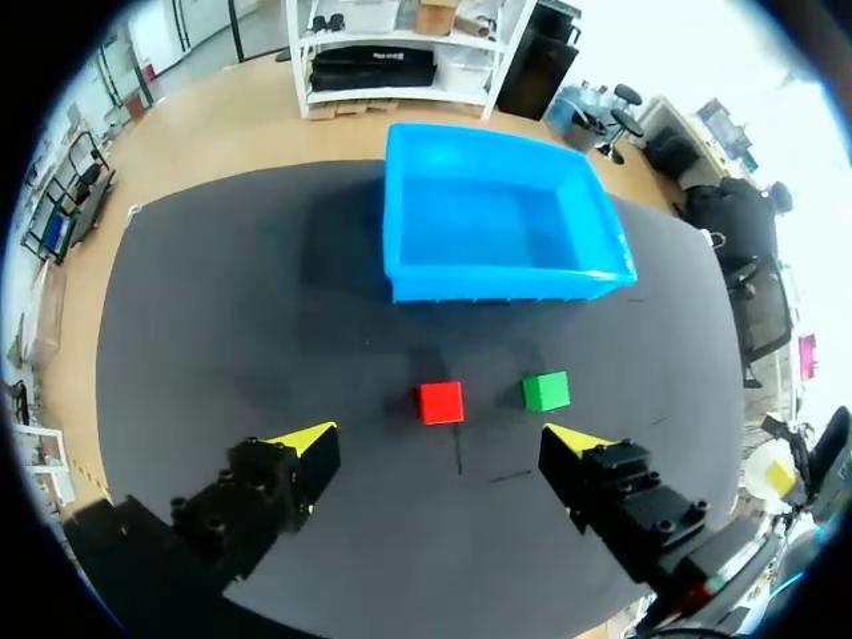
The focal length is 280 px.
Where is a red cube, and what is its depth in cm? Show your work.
Position in the image: (442, 406)
Edge pixels: (439, 382), (443, 423)
Span in pixels = √((443 - 439)² + (423 - 382)²) = 41 px
Actual span ≈ 3.1 cm
Depth = focal length × actual span / span in pixels = 280 × 3.1 / 41 = 21.2 cm
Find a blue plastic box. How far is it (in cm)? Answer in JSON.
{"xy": [498, 216], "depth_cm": 28.5}
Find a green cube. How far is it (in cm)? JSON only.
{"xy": [546, 392], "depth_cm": 21.6}
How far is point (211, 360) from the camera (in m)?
0.195
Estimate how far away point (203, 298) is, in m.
0.207
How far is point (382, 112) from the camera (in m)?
1.279
